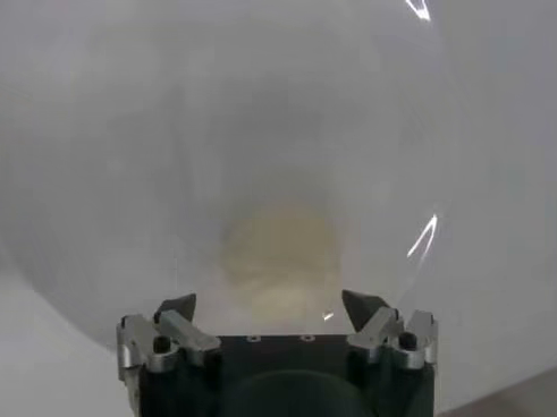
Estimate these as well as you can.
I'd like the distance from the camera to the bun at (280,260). It's about 268 millimeters away.
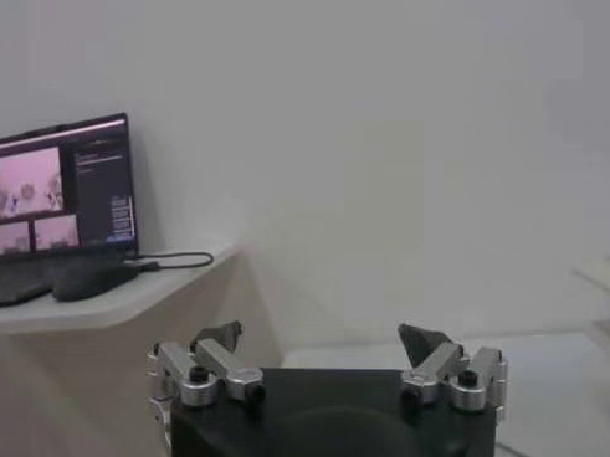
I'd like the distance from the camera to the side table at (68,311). It's about 414 millimeters away.
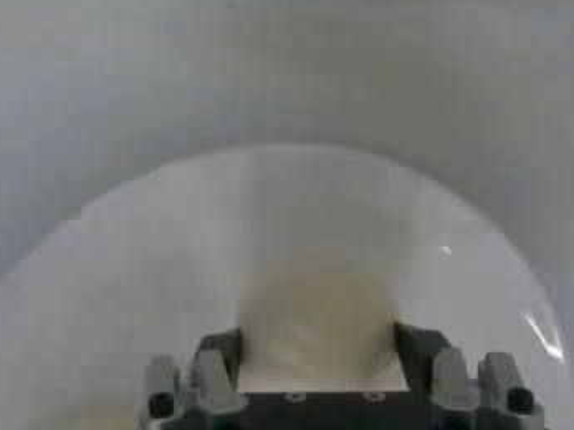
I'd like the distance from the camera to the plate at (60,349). It's about 233 millimeters away.
